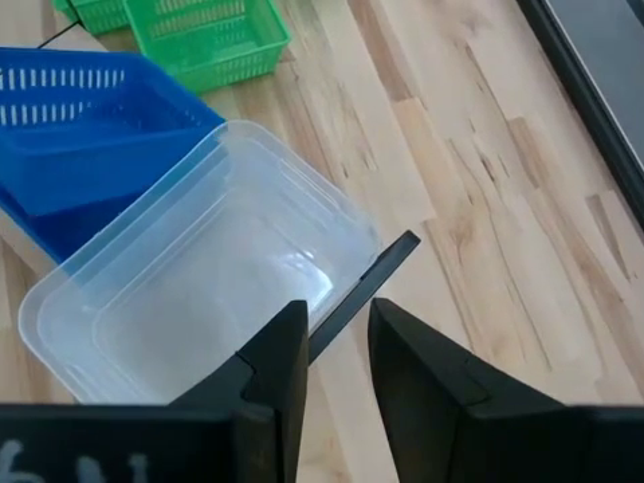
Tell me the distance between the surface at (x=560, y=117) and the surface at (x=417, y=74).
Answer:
roughly 18.3 centimeters
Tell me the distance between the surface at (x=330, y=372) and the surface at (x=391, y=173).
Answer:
roughly 22.6 centimeters
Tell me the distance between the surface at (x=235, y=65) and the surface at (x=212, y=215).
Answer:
roughly 19.6 centimeters
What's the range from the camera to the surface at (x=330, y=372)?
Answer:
roughly 41.9 centimeters
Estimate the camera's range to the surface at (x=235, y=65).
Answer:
roughly 46.7 centimeters
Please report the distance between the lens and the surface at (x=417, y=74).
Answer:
roughly 54.6 centimeters
